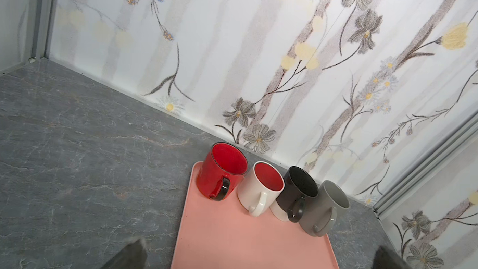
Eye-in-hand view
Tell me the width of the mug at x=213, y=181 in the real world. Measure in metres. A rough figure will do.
0.08 metres
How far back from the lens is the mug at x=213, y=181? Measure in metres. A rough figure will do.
0.46 metres
